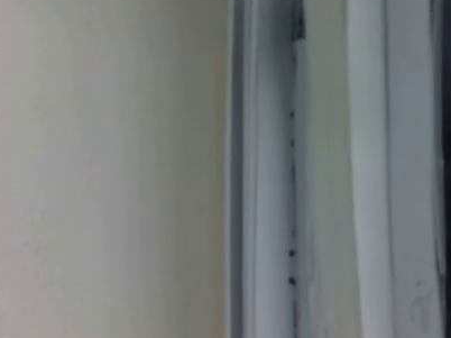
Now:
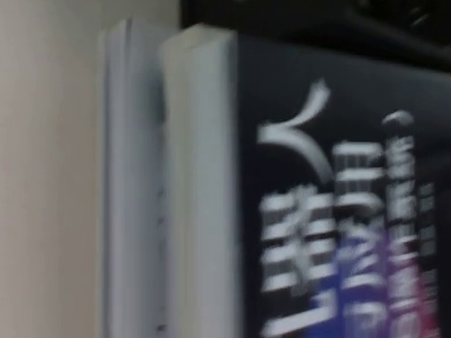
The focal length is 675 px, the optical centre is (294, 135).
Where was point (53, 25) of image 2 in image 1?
out of view
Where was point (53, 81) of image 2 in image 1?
[170, 7]
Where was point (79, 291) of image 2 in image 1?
[190, 220]
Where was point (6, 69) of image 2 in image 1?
out of view
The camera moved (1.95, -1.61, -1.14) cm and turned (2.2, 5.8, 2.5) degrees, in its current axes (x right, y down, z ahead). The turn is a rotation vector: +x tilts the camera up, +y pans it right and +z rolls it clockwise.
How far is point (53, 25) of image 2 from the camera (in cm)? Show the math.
In image 1: out of view, so can't triangulate
Estimated depth ≈ 28.3 cm
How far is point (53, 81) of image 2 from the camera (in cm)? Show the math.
In image 1: (170, 7)
Lens distortion: small
With the camera's turn undone = (170, 7) rotated by (-2.2, -5.8, -2.5) degrees = (94, 38)
Disparity in y = 38 - 81 = -43 px
Pixels from centre = 38 - 135 = -97 px
Depth = (focal length · move down - pixels from centre · move ahead) / disparity = (675 · (-1.61) - (-97) · (-1.14)) / (-43) = (-1086.75 - 110.58) / (-43) = -1197.33 / (-43) = 27.8 cm
